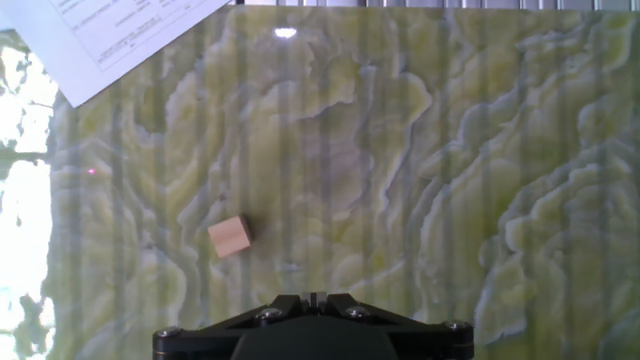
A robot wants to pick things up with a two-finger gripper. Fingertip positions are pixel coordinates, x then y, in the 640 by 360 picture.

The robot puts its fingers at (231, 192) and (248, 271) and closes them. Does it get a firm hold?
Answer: Yes

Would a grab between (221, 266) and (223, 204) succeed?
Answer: Yes

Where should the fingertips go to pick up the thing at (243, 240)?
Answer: [[206, 244], [259, 223]]

